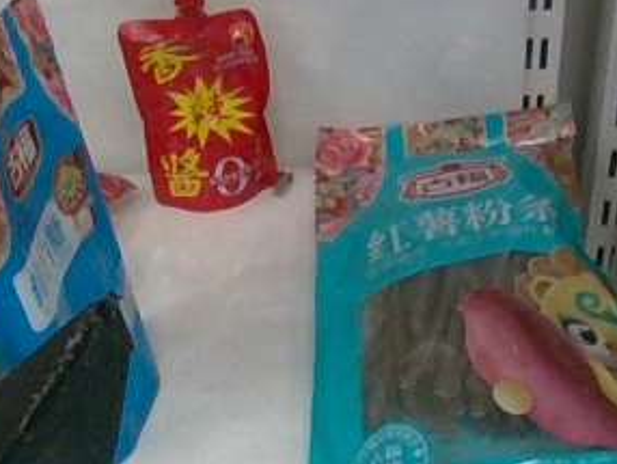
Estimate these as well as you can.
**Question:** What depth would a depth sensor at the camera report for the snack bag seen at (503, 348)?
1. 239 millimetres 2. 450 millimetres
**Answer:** 2

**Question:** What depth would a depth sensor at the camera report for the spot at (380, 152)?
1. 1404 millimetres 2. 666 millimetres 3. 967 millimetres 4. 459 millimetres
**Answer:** 2

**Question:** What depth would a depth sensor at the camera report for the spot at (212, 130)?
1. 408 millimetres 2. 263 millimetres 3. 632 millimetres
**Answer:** 3

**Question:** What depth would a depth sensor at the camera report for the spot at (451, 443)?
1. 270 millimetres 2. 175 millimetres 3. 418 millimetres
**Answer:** 3

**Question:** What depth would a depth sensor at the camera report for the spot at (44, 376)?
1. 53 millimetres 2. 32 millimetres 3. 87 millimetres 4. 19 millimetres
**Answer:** 3

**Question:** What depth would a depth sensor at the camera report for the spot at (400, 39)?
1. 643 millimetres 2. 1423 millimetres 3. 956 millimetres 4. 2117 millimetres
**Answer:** 1

